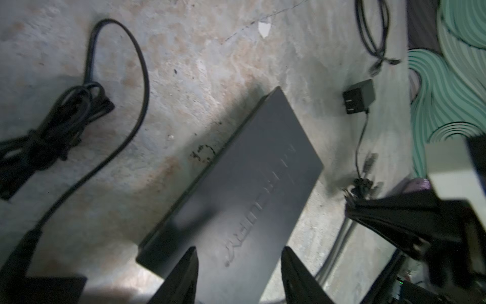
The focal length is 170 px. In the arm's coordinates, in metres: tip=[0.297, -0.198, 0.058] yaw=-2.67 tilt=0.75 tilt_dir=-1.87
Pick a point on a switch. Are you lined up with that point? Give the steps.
Switch: at (249, 197)
Going straight down, the gripper lands at: (216, 237)
Error right in the image ~ 0.029 m
Error up in the image ~ 0.022 m
Image right, in the arm's axes = (cos(yaw), sin(yaw)) = (cos(-2.67), sin(-2.67)) = (-0.891, -0.454)
Image up, in the arm's axes = (-sin(yaw), cos(yaw)) = (0.454, -0.891)
Move = error right * image right + error up * image up = 0.029 * (-0.891, -0.454) + 0.022 * (0.454, -0.891) = (-0.016, -0.033) m
New position = tip + move = (0.297, -0.198) + (-0.016, -0.033) = (0.281, -0.231) m
Length of the move = sqrt((-0.016)**2 + (-0.033)**2) = 0.037 m
Lined up (within 0.02 m)? 0.037 >= 0.02, so no
